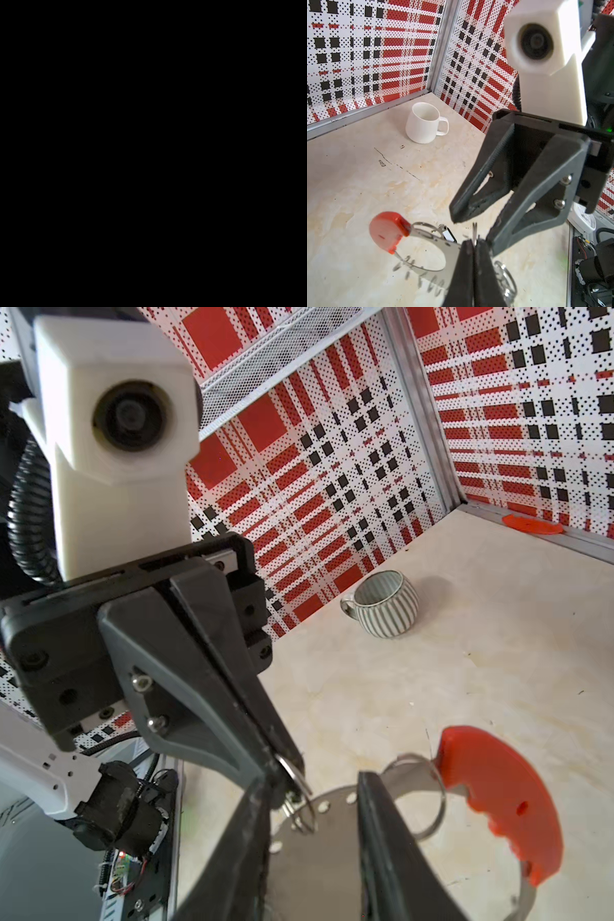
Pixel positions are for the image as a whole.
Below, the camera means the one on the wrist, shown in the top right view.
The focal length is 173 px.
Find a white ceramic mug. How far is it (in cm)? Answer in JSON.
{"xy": [426, 123], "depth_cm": 48.4}
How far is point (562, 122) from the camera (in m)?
0.13
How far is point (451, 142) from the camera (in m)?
0.59
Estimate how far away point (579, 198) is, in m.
0.14
